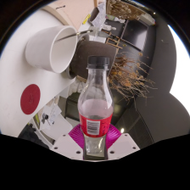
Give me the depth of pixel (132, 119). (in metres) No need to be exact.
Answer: 2.43 m.
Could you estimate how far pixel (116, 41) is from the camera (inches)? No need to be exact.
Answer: 73 in.
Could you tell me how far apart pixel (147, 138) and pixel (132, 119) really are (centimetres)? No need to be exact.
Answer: 115 cm.
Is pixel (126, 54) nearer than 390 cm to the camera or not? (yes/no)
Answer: Yes.
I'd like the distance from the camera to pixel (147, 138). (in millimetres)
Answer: 1313 mm.
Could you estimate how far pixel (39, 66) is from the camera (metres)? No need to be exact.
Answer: 0.09 m.
